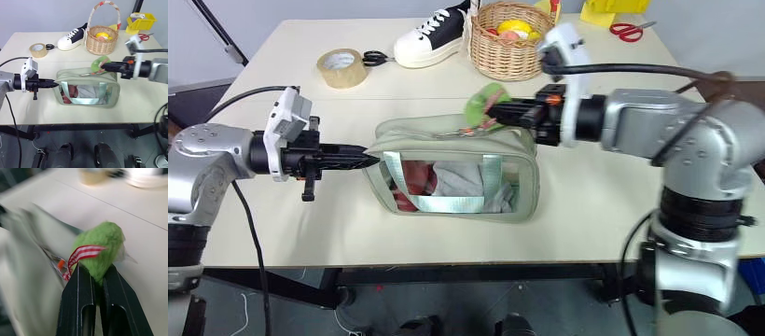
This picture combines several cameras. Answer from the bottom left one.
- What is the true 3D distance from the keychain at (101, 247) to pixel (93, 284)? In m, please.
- About 0.019 m.
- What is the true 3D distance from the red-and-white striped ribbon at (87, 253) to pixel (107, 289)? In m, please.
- About 0.021 m.
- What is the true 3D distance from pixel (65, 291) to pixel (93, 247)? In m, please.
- About 0.025 m.
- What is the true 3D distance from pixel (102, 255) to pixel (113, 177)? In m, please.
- About 0.562 m.
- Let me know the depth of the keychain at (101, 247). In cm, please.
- Maybe 6.9 cm.
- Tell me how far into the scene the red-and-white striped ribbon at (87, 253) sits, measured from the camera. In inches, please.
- The red-and-white striped ribbon at (87, 253) sits about 2.8 in away.
